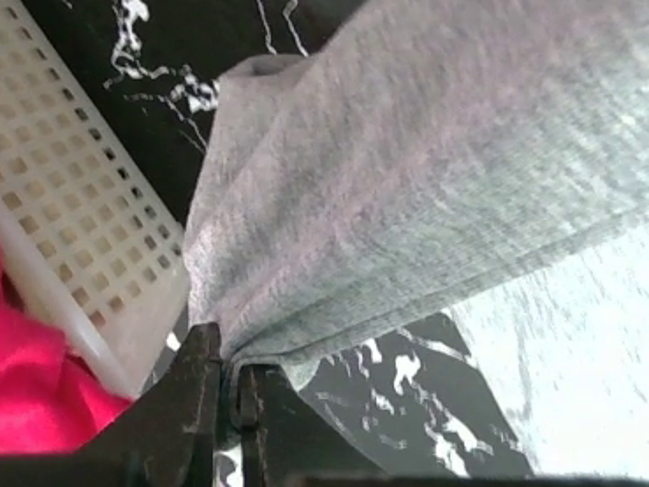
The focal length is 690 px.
Q1. Depth of the point at (x=88, y=190) from the viewer? I need it in cm. Number only.
A1. 26.8

Q2. Estimate depth: the point at (x=113, y=225). I need it in cm. Number only.
A2. 27.1

Q3. Tell me how far into the scene the grey fabric at (x=470, y=125) sits, measured from the camera. I need it in cm. Number only.
A3. 13.3

Q4. If you measured from the camera, would the point at (x=415, y=361) or the point at (x=51, y=171) be closer?
A4. point at (x=51, y=171)

Q5. I want to know how far the point at (x=74, y=206) is from the camera. I need it in cm. Number only.
A5. 25.6

Q6. Depth to the point at (x=387, y=449), please. I need it in cm. Number only.
A6. 8.4

